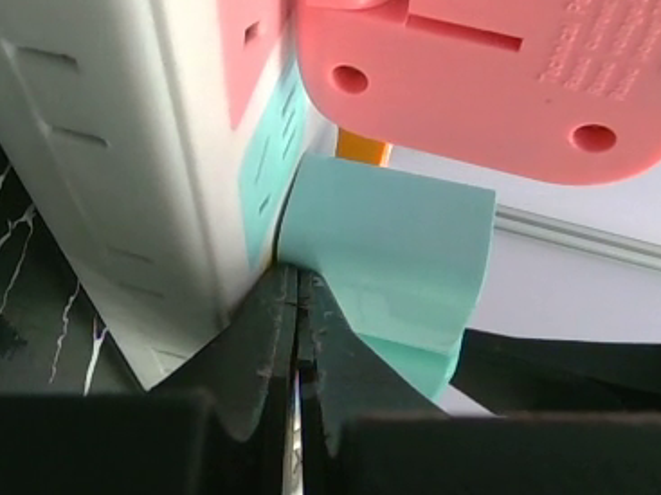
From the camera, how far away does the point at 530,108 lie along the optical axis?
96 millimetres

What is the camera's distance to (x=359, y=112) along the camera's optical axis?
0.11 metres

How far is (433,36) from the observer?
0.09 m

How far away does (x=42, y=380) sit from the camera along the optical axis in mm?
126

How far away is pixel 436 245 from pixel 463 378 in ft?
0.37

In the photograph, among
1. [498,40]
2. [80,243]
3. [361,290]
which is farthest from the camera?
[361,290]

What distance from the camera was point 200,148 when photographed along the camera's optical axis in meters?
0.08

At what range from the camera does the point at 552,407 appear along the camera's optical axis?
23.3cm

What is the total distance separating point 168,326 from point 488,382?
0.449 ft

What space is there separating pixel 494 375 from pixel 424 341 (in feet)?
0.30

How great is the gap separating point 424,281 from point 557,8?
0.217 ft

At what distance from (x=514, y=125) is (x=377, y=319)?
0.195 ft

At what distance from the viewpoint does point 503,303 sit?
3.179 ft

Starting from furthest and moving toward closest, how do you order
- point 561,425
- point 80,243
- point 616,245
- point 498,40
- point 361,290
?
point 616,245, point 361,290, point 80,243, point 498,40, point 561,425

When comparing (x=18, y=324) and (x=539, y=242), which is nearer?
(x=18, y=324)

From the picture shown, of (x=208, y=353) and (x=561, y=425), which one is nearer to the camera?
(x=561, y=425)

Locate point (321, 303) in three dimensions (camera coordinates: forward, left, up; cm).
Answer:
(12.2, 0.2, -0.9)

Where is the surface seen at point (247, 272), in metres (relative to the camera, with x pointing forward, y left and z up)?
(0.126, 0.015, -0.004)

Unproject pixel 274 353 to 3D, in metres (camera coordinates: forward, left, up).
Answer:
(0.098, 0.008, -0.015)

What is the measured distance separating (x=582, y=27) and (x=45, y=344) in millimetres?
100

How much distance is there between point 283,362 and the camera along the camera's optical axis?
95 mm

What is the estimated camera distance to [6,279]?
4.10 inches
